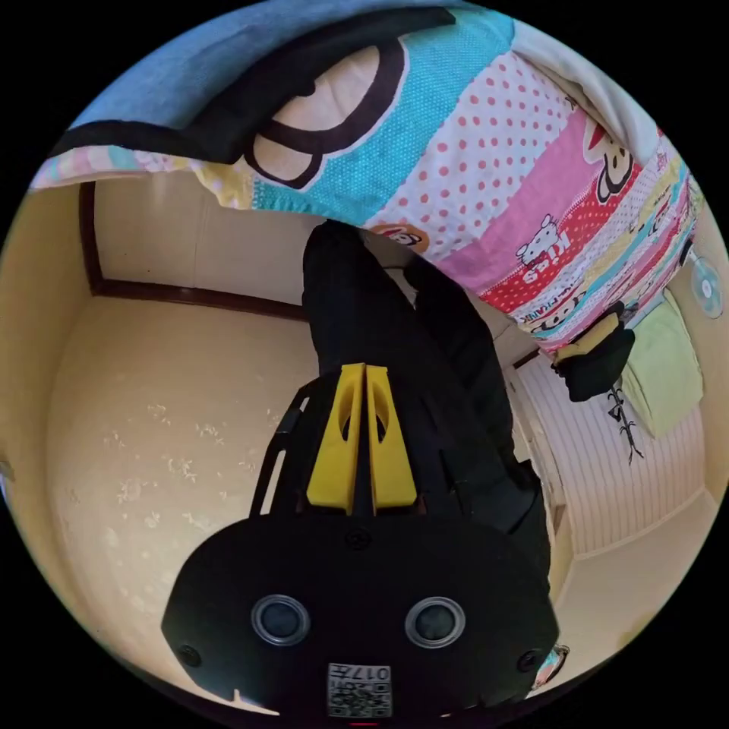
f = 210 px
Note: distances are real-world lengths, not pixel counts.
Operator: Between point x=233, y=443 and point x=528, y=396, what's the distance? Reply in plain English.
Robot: Best guess: 299.0cm.
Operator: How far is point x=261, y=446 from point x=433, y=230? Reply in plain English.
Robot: Around 68.3cm, point to point.
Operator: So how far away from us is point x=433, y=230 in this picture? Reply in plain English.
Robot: 17.9cm.
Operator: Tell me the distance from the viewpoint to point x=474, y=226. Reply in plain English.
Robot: Close to 17.2cm.
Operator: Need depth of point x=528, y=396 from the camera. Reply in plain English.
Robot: About 226.1cm from the camera.
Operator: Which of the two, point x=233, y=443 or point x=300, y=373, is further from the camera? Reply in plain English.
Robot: Point x=300, y=373 is further away.
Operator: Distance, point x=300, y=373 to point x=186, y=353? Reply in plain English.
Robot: roughly 44.0cm
